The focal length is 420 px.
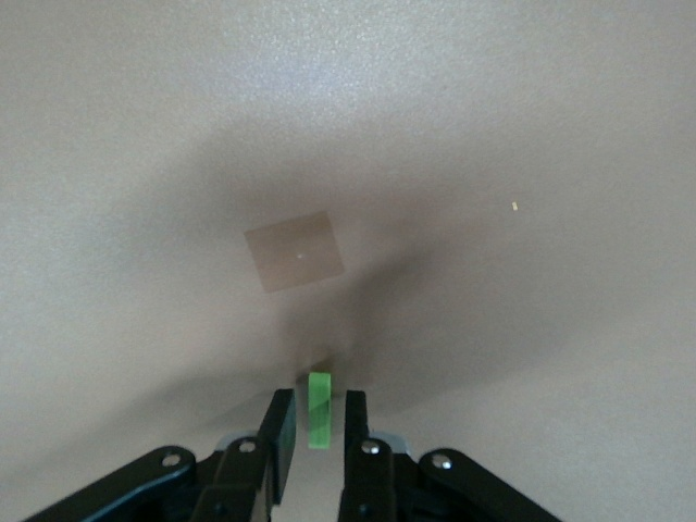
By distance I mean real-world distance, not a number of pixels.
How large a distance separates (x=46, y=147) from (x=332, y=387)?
0.427 feet

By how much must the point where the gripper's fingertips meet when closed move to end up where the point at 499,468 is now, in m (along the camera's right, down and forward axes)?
(0.073, 0.026, 0.011)

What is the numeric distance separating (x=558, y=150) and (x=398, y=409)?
11.1 centimetres

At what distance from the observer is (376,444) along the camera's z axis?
0.12 meters

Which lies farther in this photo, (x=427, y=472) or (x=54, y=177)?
(x=54, y=177)

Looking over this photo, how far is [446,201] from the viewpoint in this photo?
14.2 centimetres

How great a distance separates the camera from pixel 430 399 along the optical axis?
0.17m

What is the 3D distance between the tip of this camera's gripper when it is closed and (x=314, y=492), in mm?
42

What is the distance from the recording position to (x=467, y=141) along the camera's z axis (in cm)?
13.6

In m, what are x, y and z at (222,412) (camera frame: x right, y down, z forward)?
(-0.051, 0.060, 0.168)

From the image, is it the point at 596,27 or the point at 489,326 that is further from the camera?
the point at 489,326

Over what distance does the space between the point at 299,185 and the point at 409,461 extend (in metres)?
0.09

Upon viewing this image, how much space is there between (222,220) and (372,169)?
0.05 metres

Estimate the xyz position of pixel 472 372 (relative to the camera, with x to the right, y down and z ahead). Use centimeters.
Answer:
(4.7, 4.2, 16.1)

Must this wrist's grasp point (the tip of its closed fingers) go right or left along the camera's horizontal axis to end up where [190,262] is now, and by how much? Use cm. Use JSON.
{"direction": "left", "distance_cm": 4.6}

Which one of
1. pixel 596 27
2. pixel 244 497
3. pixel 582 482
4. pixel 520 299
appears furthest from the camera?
pixel 582 482

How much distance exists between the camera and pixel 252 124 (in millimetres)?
135

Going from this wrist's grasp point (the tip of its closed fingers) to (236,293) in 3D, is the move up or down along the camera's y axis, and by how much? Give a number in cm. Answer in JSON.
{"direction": "up", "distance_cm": 4.9}

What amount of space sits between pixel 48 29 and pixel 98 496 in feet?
0.44

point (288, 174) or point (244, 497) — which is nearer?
point (244, 497)

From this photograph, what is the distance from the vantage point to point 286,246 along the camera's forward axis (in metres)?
0.15

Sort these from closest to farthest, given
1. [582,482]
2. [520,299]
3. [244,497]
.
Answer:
1. [244,497]
2. [520,299]
3. [582,482]

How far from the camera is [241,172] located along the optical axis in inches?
5.50

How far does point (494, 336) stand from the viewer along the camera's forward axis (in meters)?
0.16

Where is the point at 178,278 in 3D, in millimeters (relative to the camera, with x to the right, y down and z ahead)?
(-62, 6, 151)

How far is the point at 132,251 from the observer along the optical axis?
14.8 cm

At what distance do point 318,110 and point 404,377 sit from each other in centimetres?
10.2
